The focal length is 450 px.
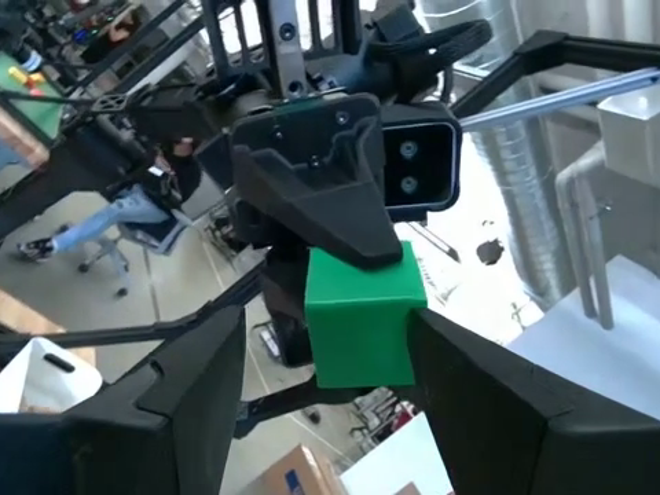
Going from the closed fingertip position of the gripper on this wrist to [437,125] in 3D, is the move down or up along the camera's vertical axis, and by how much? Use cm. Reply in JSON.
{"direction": "up", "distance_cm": 8.0}

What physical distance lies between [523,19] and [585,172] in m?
1.05

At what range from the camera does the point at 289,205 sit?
0.518 ft

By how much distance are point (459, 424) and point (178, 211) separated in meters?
0.50

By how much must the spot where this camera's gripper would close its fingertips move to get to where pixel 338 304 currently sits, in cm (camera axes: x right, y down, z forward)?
(0.1, -0.5, 1.0)

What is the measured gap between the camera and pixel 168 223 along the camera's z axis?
539mm

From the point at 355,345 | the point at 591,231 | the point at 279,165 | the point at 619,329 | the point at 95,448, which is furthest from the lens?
the point at 619,329

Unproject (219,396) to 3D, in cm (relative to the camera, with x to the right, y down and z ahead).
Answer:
(-1.9, 2.5, 7.4)

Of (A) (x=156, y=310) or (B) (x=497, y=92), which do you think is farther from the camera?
(A) (x=156, y=310)

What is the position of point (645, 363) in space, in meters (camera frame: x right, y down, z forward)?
(2.250, 0.833, 3.342)

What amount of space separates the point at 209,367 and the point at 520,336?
422.1 cm

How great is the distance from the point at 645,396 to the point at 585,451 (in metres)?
3.93

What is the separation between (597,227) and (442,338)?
144.47 inches

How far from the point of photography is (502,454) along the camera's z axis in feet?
0.24

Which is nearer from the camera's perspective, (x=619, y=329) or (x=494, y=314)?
(x=619, y=329)

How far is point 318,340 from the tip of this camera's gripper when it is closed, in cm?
1.4

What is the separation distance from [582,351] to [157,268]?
3547mm

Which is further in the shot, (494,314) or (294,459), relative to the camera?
(494,314)

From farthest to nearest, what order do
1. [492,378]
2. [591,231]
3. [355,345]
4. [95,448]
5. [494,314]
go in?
[494,314] → [591,231] → [355,345] → [492,378] → [95,448]

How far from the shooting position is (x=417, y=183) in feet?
0.79

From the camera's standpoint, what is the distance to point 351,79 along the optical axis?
0.843ft

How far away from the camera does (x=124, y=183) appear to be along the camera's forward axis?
51.2 cm

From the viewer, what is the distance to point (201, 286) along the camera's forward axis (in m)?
4.48

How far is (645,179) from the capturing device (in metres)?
2.24

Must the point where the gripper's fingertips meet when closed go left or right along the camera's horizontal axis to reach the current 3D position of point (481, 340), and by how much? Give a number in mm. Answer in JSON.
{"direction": "right", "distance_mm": 28}

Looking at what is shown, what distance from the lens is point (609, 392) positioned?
3.32m

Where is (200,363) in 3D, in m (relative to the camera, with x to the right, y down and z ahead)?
(-0.022, 0.019, 0.072)
